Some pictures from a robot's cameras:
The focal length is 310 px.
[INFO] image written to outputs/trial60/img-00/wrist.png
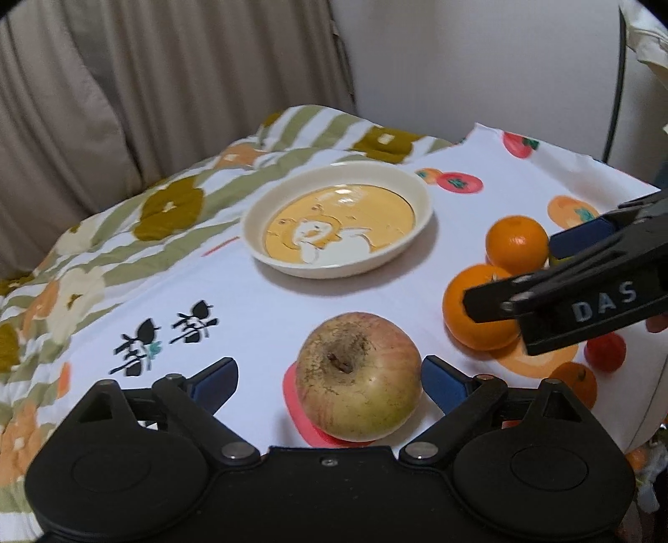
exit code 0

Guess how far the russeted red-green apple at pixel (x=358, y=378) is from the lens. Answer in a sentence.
The camera sees the russeted red-green apple at pixel (x=358, y=378) at a depth of 14.5 cm.
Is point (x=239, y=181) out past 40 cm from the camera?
yep
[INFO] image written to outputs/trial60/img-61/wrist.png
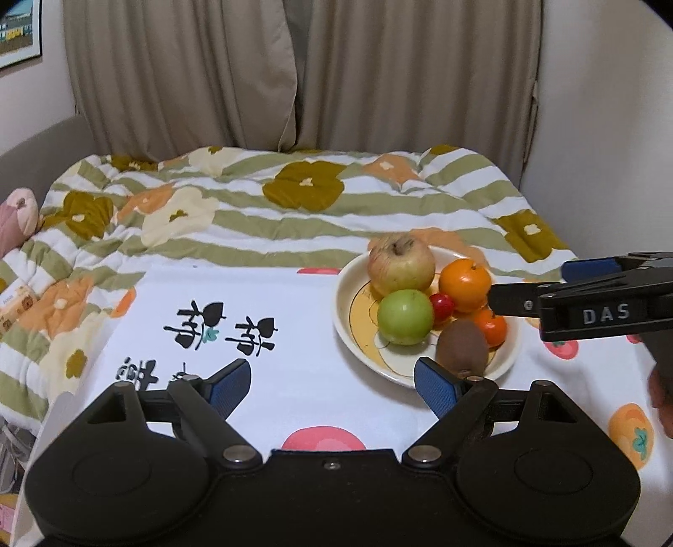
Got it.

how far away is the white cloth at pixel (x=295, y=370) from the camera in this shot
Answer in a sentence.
The distance from the camera to the white cloth at pixel (x=295, y=370) is 28.2 cm.
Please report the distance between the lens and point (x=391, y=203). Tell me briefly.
From the lens, point (x=391, y=203) is about 81.0 cm away.
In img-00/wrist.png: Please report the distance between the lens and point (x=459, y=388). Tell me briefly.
The distance between the lens and point (x=459, y=388) is 10.7 cm.
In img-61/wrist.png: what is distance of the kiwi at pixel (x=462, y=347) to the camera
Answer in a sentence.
The kiwi at pixel (x=462, y=347) appears at a camera distance of 25.0 cm.
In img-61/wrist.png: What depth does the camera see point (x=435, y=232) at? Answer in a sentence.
The estimated depth of point (x=435, y=232) from the camera is 75.5 cm.
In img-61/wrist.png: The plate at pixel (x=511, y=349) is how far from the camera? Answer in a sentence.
Relative to the camera, the plate at pixel (x=511, y=349) sits at a depth of 25.6 cm.
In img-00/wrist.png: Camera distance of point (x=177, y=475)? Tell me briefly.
In camera coordinates, point (x=177, y=475) has a depth of 4.8 cm.
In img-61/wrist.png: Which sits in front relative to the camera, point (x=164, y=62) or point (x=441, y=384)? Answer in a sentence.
Between point (x=164, y=62) and point (x=441, y=384), the one more in the foreground is point (x=441, y=384).
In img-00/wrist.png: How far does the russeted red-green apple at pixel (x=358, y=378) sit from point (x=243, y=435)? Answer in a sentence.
Measured point to point, point (x=243, y=435) and the russeted red-green apple at pixel (x=358, y=378) are 10.4 cm apart.
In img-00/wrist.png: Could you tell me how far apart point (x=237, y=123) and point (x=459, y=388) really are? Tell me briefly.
The estimated distance from point (x=459, y=388) to point (x=237, y=123) is 139.7 cm.
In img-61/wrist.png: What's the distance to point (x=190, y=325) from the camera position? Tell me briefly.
Point (x=190, y=325) sits 31.9 cm from the camera.
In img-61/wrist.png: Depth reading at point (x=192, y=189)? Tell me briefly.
Point (x=192, y=189) is at a depth of 91.8 cm.
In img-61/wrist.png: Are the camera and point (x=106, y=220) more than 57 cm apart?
yep
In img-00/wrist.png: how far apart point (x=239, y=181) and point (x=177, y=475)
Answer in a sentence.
Measured point to point, point (x=239, y=181) and point (x=177, y=475) are 84.8 cm apart.
